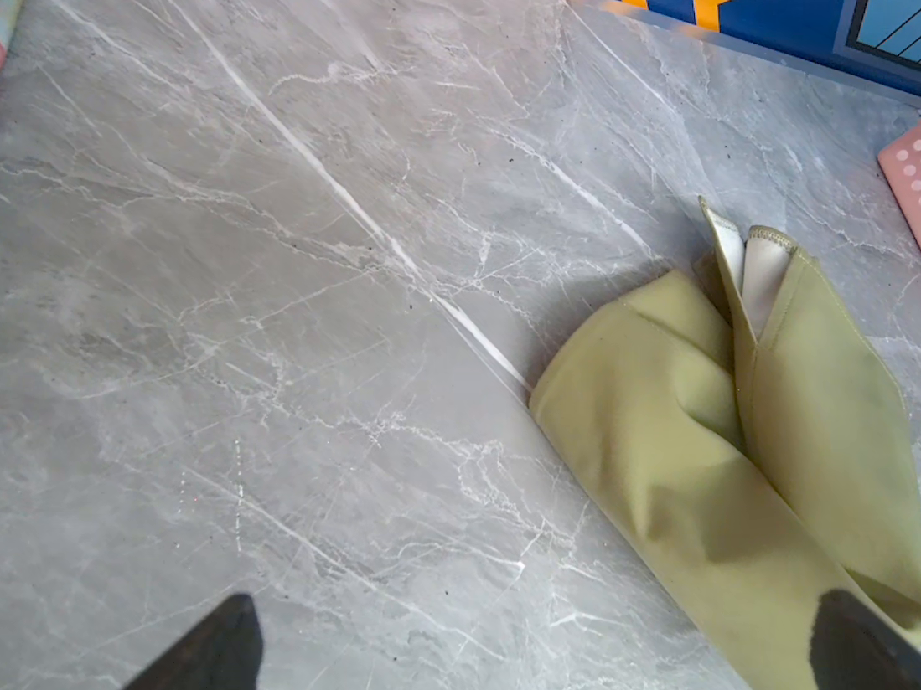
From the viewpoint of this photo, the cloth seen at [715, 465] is 28.1 centimeters away.
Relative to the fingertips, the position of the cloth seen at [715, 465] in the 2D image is higher.
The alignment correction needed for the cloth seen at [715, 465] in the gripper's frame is 8.5 centimeters to the right and 10.6 centimeters down.
